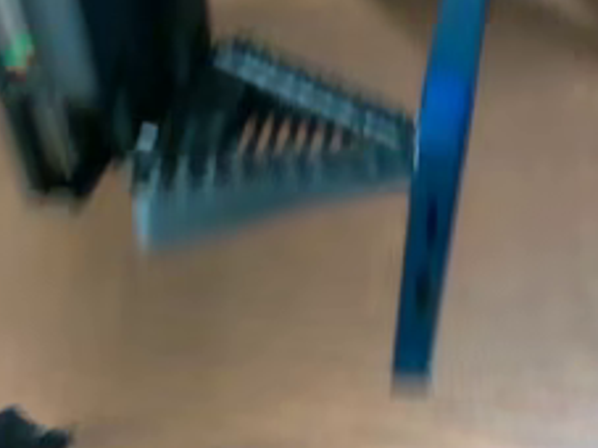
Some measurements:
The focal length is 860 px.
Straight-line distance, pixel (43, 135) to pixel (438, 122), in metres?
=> 0.09 m
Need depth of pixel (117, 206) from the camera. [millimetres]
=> 420 mm
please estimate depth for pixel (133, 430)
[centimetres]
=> 40 cm
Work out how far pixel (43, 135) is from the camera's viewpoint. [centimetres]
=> 19 cm
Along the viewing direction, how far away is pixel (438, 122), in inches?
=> 5 in
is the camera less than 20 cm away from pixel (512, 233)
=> no
